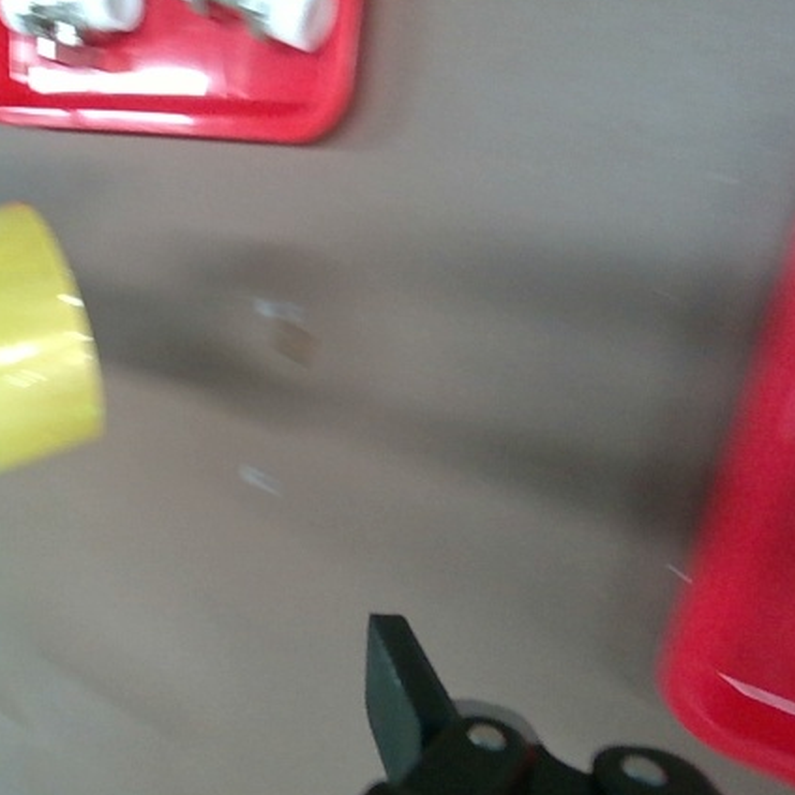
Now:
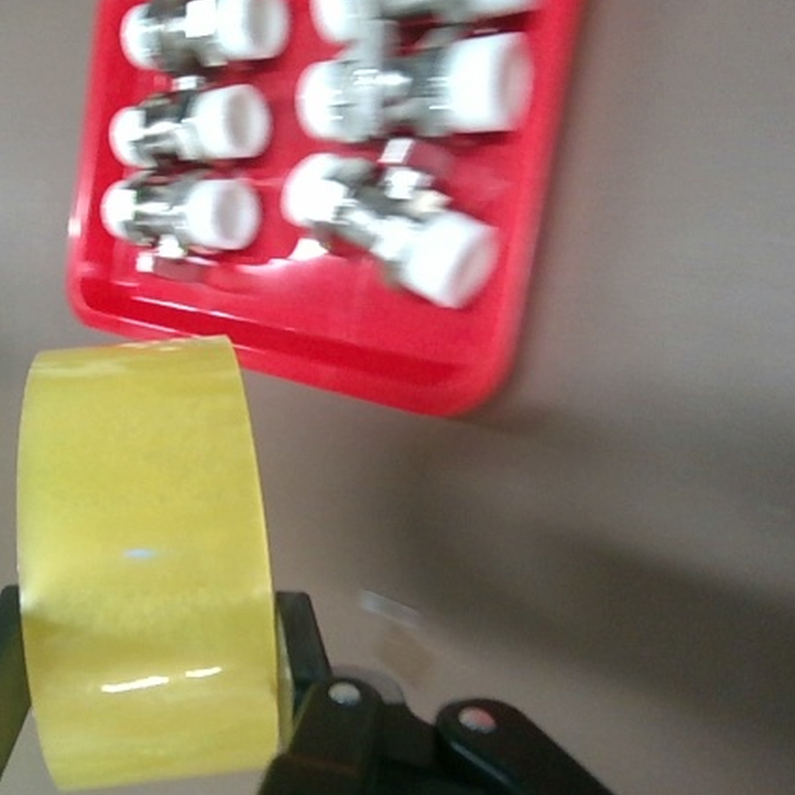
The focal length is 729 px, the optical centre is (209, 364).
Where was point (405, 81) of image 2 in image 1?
out of view
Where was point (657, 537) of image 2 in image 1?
[460, 206]
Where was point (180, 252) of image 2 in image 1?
[76, 38]
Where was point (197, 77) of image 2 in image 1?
out of view
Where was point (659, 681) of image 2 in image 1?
[465, 310]
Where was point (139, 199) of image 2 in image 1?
out of view
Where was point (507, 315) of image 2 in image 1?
[346, 49]
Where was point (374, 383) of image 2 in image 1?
[251, 124]
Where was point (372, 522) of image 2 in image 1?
[260, 244]
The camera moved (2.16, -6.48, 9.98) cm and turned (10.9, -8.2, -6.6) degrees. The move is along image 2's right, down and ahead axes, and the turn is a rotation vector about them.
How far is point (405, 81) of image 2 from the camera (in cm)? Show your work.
In image 1: out of view, so can't triangulate
Depth ≈ 32.3 cm
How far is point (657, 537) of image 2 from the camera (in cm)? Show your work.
In image 1: (460, 206)
Lens distortion: small
Without the rotation = (460, 206) rotated by (-10.9, 8.2, 6.6) degrees = (587, 379)
Parallax in y = 379 − 537 = -158 px
Pixels from centre = 379 − 364 = 15 px
Depth = (focal length × move down − pixels from centre × move ahead) / parallax = (729 × (-6.48) − 15 × 9.98) / (-158) = (-4723.92 − 149.7) / (-158) = -4873.62 / (-158) = 30.8 cm
